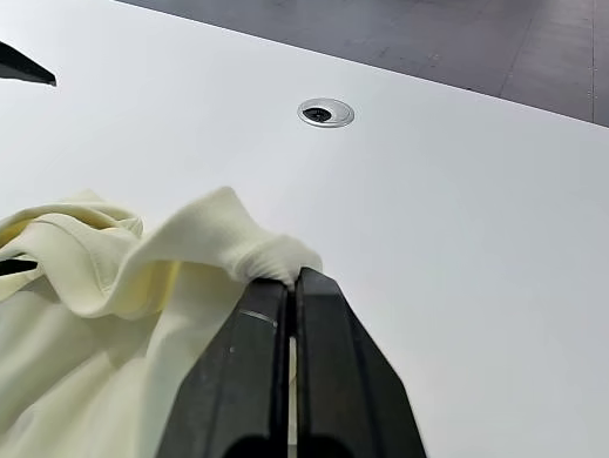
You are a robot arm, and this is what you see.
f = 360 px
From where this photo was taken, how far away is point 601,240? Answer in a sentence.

The z-distance from the camera to point 601,240 is 26.0 cm.

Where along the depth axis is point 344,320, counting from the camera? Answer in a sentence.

Point 344,320 appears at a camera distance of 7.1 cm.

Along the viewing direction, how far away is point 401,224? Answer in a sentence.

Measured from the camera, point 401,224 is 26.1 cm away.

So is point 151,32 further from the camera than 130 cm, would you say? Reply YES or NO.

NO.

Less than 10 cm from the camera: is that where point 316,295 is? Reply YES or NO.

YES.

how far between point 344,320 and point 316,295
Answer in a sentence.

From point 344,320 to point 316,295 it is 0.9 cm.

